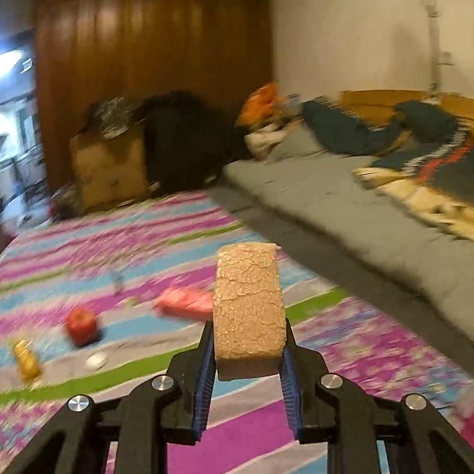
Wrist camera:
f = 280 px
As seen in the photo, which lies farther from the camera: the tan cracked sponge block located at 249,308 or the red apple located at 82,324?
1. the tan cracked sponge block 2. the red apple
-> 2
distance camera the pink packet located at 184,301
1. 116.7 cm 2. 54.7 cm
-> 2
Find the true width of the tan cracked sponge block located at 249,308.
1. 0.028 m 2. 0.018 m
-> 1
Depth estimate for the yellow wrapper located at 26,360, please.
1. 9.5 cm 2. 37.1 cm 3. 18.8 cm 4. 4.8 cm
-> 2
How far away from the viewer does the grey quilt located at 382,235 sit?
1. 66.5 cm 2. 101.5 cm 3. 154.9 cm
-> 1
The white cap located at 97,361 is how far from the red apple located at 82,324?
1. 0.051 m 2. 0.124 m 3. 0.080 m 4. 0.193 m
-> 3
